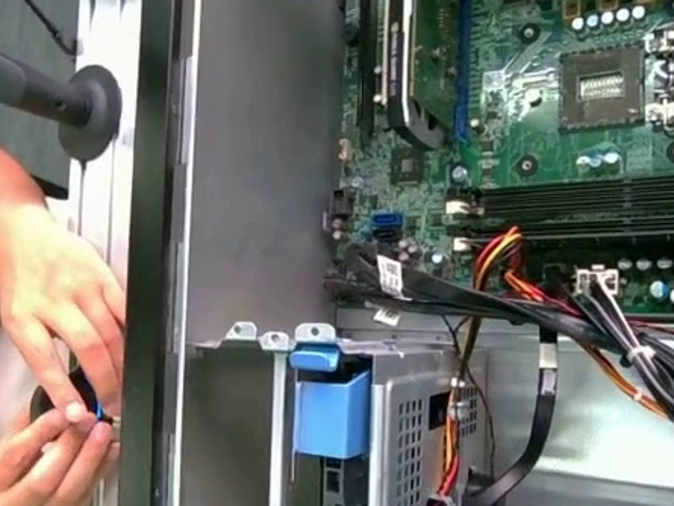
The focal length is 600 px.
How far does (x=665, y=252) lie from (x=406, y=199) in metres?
0.14

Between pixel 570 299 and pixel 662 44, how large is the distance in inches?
5.62

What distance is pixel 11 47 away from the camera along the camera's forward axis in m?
2.02

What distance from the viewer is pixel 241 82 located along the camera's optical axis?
0.984ft

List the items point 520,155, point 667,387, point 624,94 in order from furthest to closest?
1. point 520,155
2. point 624,94
3. point 667,387

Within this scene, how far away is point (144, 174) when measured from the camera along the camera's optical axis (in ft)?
0.82

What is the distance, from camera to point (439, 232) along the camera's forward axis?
1.149 ft

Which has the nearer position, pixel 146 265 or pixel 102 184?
pixel 146 265

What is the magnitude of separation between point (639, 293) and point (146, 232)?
0.23 meters

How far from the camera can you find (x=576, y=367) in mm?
318

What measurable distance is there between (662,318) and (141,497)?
252 mm

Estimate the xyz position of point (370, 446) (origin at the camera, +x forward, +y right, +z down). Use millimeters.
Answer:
(215, 12, 71)

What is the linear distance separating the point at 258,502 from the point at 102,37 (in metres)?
0.43

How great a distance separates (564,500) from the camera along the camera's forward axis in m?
0.31

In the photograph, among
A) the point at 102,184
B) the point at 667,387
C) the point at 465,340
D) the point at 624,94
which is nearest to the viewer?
the point at 667,387

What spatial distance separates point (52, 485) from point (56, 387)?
7.3 cm

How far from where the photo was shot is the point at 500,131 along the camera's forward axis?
1.113 feet

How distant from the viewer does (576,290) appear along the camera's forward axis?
280 mm

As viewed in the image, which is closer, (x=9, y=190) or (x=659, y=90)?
(x=659, y=90)

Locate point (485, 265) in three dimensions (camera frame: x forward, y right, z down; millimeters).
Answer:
(268, 67, 6)

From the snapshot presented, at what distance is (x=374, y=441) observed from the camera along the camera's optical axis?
0.21 meters

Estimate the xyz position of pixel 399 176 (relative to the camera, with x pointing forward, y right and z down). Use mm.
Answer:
(367, 38, -46)
